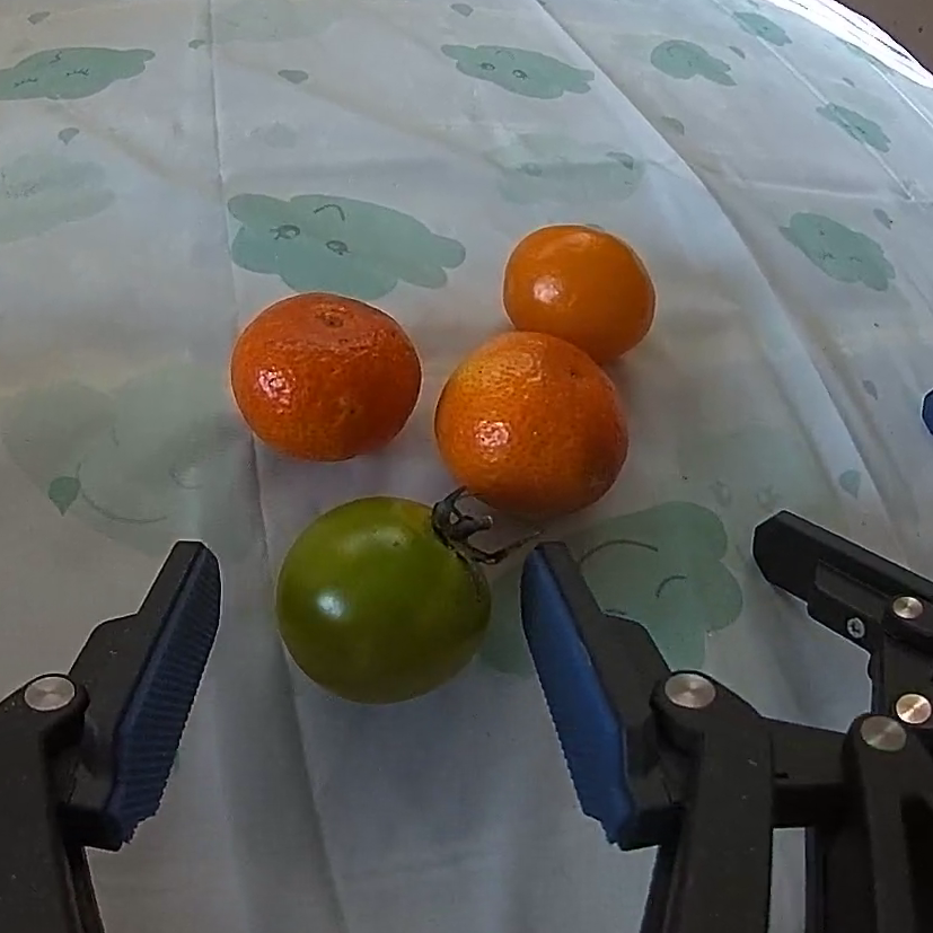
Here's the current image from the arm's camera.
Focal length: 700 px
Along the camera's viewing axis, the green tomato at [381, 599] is 10.3 cm out.
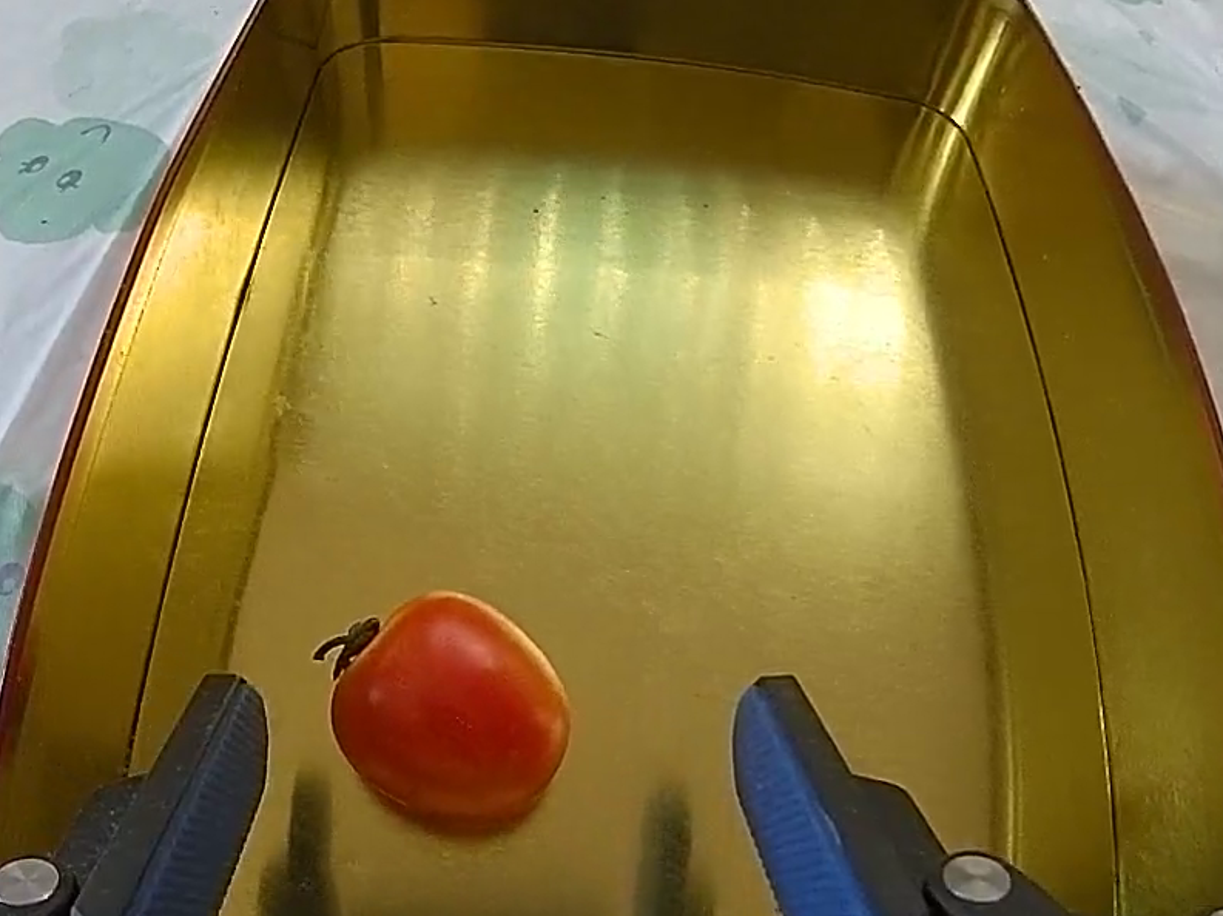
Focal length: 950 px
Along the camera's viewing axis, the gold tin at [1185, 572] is 13.2 cm out.
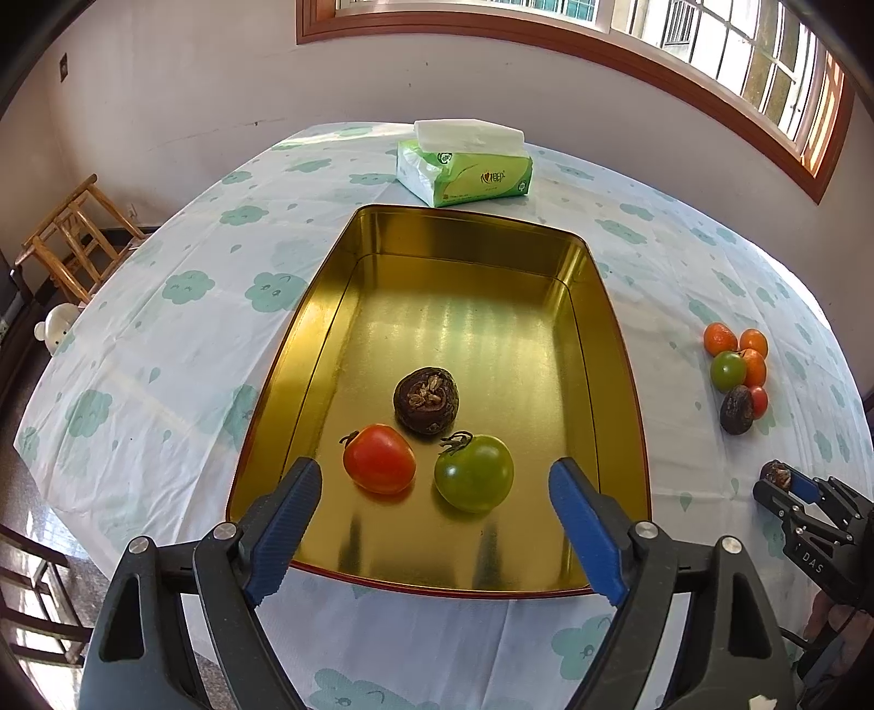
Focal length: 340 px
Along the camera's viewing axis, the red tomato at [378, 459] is 14.7 cm out.
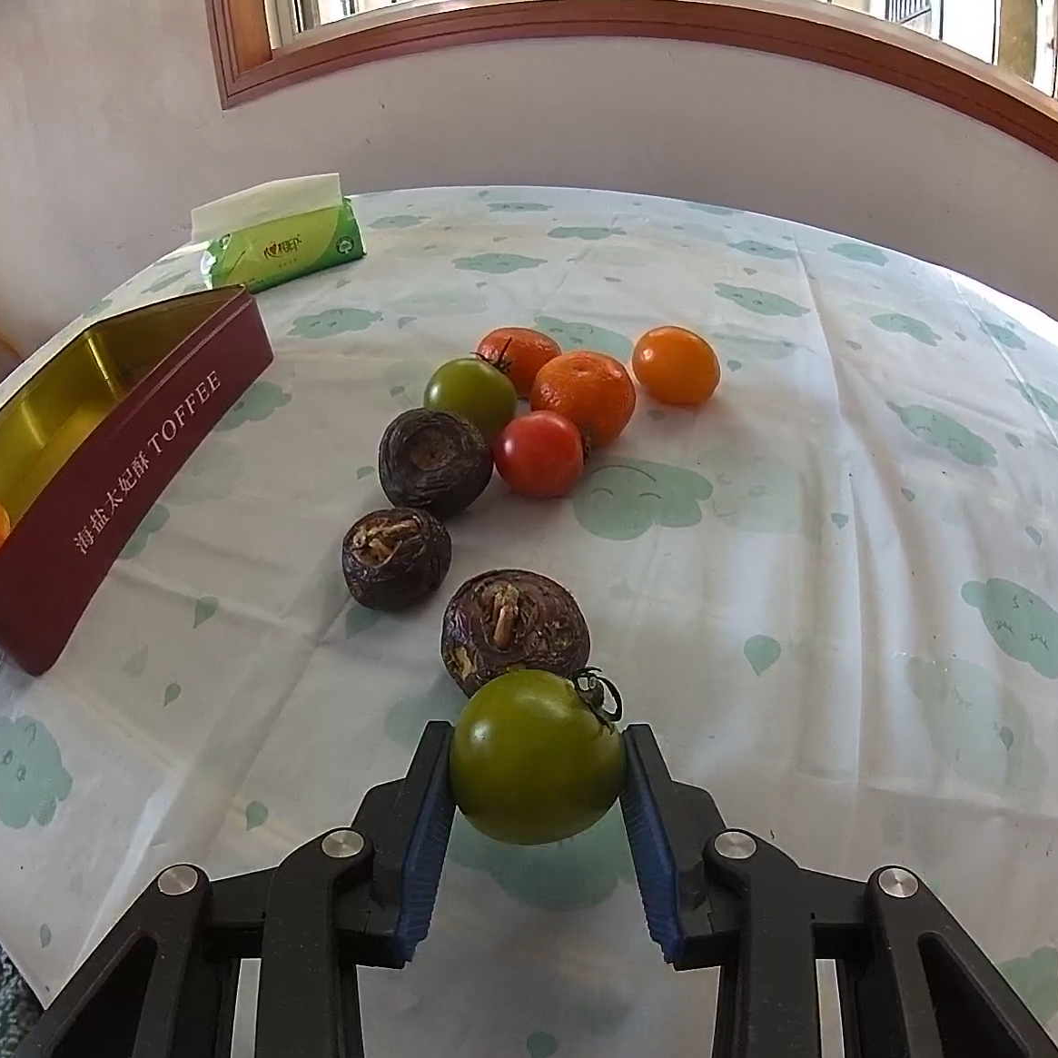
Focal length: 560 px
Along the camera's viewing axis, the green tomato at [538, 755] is 9.6 cm out.
